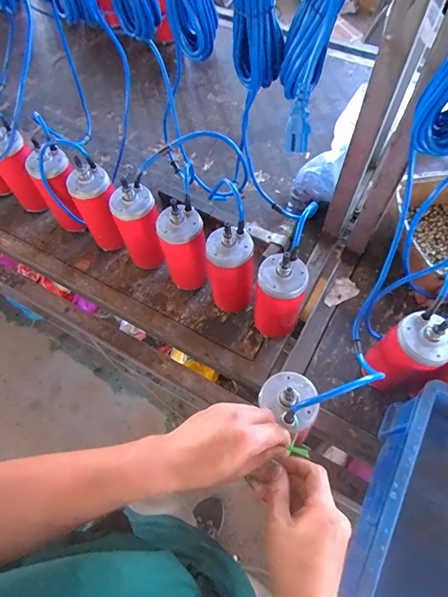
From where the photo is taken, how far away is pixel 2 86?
0.863 m

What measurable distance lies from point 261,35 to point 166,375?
0.517m

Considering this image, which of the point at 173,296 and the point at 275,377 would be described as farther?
the point at 173,296

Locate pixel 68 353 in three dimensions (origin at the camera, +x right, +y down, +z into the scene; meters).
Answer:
(-0.651, 0.229, 1.512)

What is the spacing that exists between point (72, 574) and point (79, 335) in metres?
1.174

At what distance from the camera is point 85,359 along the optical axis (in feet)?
4.891

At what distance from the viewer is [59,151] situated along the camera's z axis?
26.43 inches

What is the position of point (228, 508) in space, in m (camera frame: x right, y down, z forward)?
(0.017, 0.720, 1.239)

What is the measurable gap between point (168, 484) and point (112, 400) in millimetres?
1137

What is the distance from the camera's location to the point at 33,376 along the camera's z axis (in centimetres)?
148.3

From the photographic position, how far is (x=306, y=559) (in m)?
0.330

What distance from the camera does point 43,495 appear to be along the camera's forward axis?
0.338 metres

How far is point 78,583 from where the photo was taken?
27.4cm

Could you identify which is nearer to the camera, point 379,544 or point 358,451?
point 379,544

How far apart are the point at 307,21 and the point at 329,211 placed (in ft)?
1.093

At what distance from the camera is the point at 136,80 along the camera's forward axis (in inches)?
37.30

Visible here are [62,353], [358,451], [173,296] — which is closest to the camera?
[358,451]

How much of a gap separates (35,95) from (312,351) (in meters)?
1.041

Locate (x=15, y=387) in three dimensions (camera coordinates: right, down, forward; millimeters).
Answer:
(-843, 361, 1465)

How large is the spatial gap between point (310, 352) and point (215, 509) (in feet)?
2.665

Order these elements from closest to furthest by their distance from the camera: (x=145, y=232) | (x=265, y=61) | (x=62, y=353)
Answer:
(x=265, y=61)
(x=145, y=232)
(x=62, y=353)

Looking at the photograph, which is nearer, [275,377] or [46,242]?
[275,377]

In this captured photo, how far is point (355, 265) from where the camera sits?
0.722m
